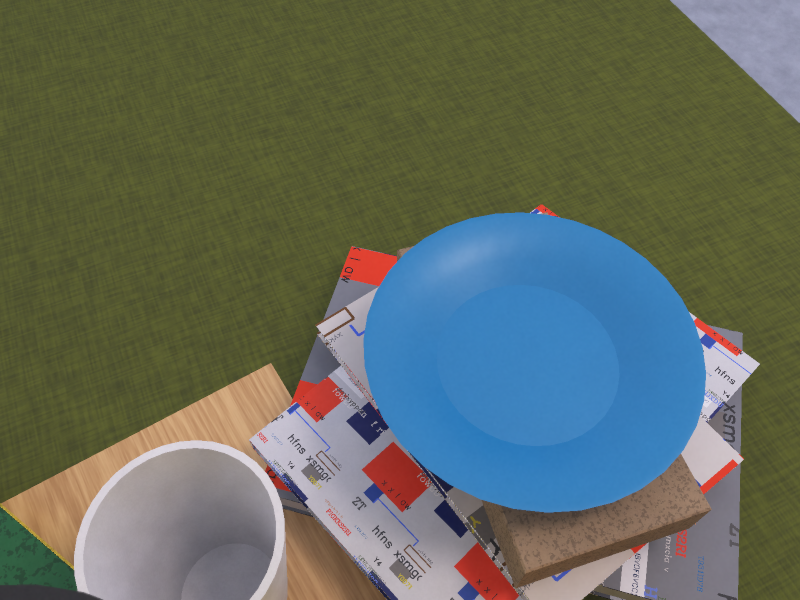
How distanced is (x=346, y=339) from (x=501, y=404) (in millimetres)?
90

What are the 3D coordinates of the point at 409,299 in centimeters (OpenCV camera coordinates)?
(0.4, 0.0, 32.2)

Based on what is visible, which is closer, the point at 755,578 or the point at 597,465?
the point at 597,465

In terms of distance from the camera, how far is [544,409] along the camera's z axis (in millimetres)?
304

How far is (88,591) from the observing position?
24.1 cm

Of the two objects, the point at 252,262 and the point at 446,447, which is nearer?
the point at 446,447

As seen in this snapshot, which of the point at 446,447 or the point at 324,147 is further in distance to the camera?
the point at 324,147

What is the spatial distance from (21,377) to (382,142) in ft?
0.845

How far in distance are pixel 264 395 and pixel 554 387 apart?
6.13 inches

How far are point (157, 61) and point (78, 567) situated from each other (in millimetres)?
391

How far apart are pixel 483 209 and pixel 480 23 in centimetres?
18.2

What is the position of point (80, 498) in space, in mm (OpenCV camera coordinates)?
(-154, 96, 353)

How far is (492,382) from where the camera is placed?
0.310 m

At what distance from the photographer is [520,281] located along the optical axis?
338 mm

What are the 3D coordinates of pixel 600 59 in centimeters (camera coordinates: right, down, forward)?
(14.6, -17.5, 53.1)

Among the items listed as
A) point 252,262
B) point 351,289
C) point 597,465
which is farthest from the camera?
point 252,262

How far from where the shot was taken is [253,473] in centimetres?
26.5

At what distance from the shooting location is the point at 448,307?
0.329m

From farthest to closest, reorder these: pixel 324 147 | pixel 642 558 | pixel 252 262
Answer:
pixel 324 147, pixel 252 262, pixel 642 558

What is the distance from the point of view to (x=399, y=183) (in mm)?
465

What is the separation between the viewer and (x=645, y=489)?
0.290m

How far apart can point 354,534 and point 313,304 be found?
0.143 m

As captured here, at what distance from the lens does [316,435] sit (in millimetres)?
341
